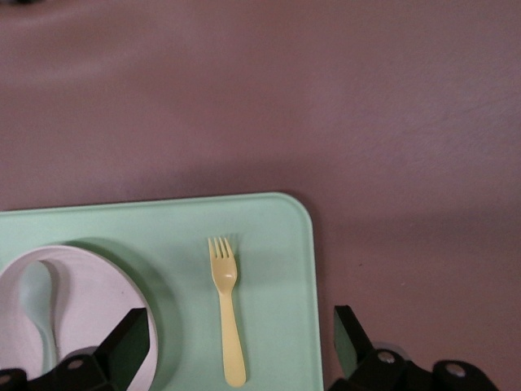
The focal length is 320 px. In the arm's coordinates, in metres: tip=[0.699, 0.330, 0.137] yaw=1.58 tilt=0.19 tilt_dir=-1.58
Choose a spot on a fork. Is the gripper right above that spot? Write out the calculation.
Fork: pixel (228, 309)
Where the gripper would land: (277, 243)
Error right in the image ≈ -0.050 m
Error up in the image ≈ -0.069 m
Image right, in the arm's axes = (cos(yaw), sin(yaw)) = (cos(1.58), sin(1.58)) = (-0.009, 1.000)
Image up, in the arm's axes = (-sin(yaw), cos(yaw)) = (-1.000, -0.009)
Move = error right × image right + error up × image up = -0.050 × (-0.009, 1.000) + (-0.069) × (-1.000, -0.009) = (0.069, -0.049) m
New position = tip + move = (0.699, 0.330) + (0.069, -0.049) = (0.768, 0.281) m
Length of the move = √(0.069² + (-0.049)²) = 0.085 m
Lined up (within 0.02 m)? 0.085 ≥ 0.02, so no
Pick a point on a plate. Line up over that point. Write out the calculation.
Plate: pixel (89, 302)
Where the gripper would land: (277, 243)
Error right in the image ≈ -0.204 m
Error up in the image ≈ -0.072 m
Image right, in the arm's axes = (cos(yaw), sin(yaw)) = (cos(1.58), sin(1.58)) = (-0.009, 1.000)
Image up, in the arm's axes = (-sin(yaw), cos(yaw)) = (-1.000, -0.009)
Move = error right × image right + error up × image up = -0.204 × (-0.009, 1.000) + (-0.072) × (-1.000, -0.009) = (0.074, -0.203) m
New position = tip + move = (0.699, 0.330) + (0.074, -0.203) = (0.773, 0.127) m
Length of the move = √(0.074² + (-0.203)²) = 0.216 m
Lined up before moving (within 0.02 m)? 0.216 ≥ 0.02, so no
